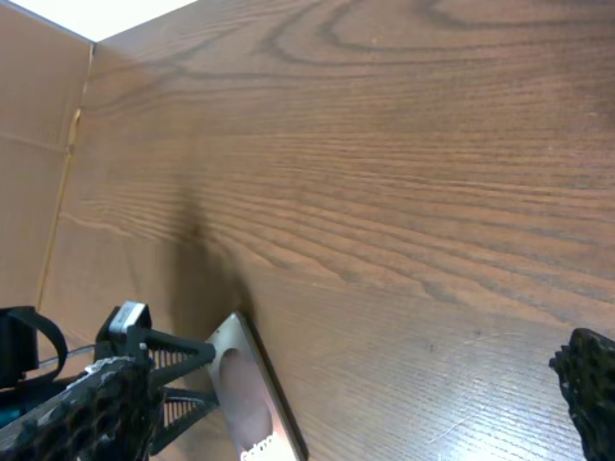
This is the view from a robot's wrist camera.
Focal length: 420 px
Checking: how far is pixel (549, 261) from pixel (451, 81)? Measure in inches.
Straight line: 6.4 inches.
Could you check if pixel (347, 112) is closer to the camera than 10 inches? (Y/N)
N
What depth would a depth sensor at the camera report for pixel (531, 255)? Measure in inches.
About 10.7 inches.
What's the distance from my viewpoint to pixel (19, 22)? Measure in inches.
29.0 inches, roughly.
